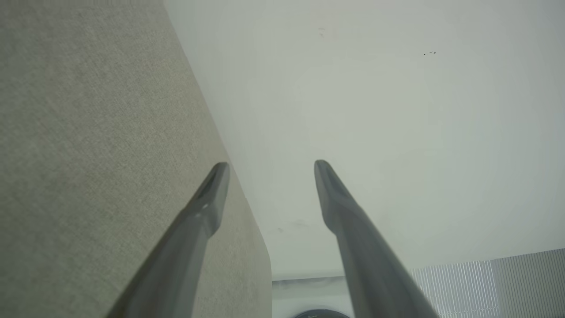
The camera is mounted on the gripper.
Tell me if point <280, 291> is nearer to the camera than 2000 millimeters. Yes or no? yes
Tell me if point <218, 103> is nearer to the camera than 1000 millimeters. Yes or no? yes
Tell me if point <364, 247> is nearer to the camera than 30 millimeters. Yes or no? no
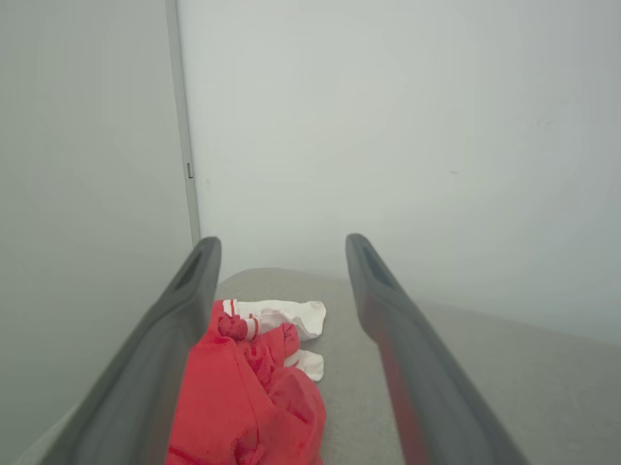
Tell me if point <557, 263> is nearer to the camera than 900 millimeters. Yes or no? yes
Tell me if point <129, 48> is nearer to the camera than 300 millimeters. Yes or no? no
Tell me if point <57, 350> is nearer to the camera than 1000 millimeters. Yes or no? yes
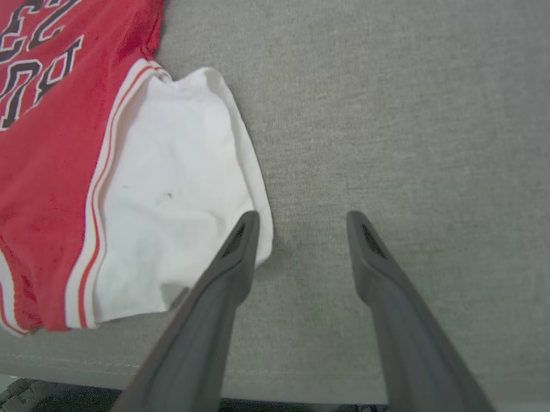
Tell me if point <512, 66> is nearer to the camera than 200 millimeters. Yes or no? yes
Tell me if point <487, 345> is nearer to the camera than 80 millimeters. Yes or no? no
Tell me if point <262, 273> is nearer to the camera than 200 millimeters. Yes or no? yes
